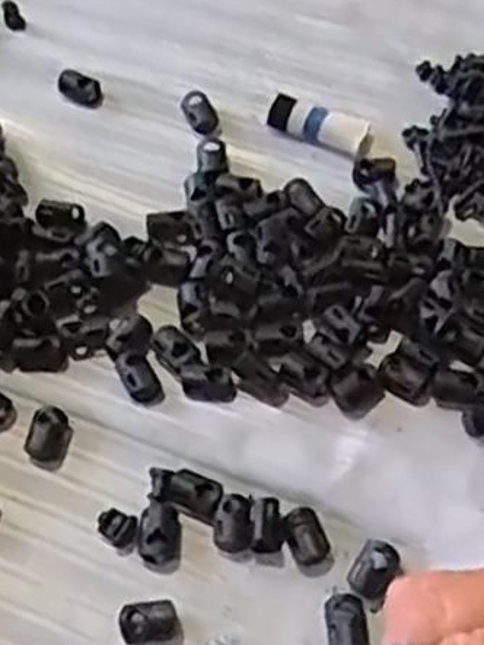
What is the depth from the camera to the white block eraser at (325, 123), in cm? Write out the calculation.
Edge pixels: (268, 108), (371, 144)
Physical size parallel to the image plane ≈ 5.1 cm
Apparent size = √((371 − 268)² + (144 − 108)²) = 109 px
Focal length ≈ 950 px
Distance from the camera = focal length × physical size / apparent size = 950 × 5.1 / 109 = 44.4 cm
